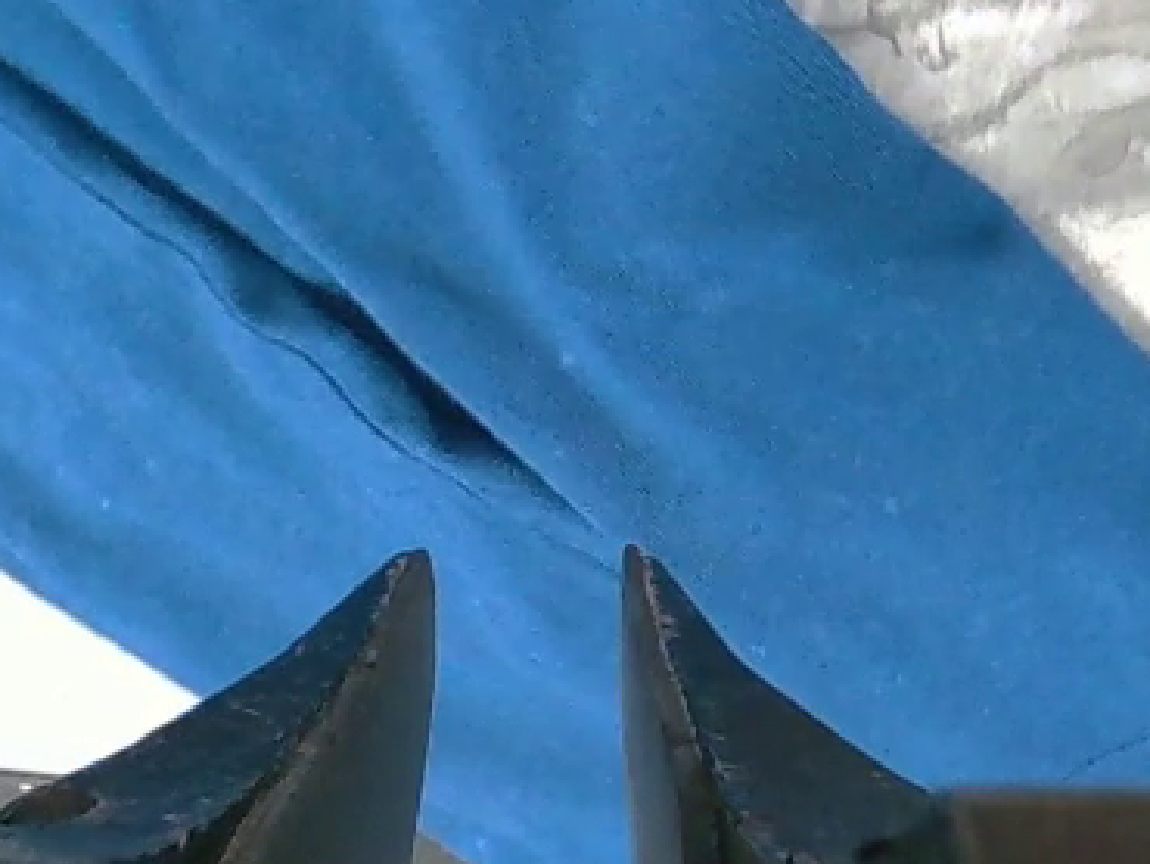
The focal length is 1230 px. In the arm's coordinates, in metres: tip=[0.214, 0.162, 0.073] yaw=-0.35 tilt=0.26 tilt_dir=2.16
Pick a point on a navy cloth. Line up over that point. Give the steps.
Navy cloth: at (240, 141)
Spot straight below the gripper: (613, 313)
Error right in the image ≈ -0.057 m
Error up in the image ≈ 0.025 m
Image right, in the arm's axes = (cos(yaw), sin(yaw)) = (cos(-0.35), sin(-0.35)) = (0.939, -0.343)
Image up, in the arm's axes = (-sin(yaw), cos(yaw)) = (0.343, 0.939)
Move = error right * image right + error up * image up = -0.057 * (0.939, -0.343) + 0.025 * (0.343, 0.939) = (-0.045, 0.043) m
Target = tip + move = (0.214, 0.162) + (-0.045, 0.043) = (0.169, 0.205) m
Length of the move = sqrt((-0.045)^2 + 0.043^2) = 0.062 m
Lined up before moving (within 0.02 m)? 0.062 >= 0.02, so no
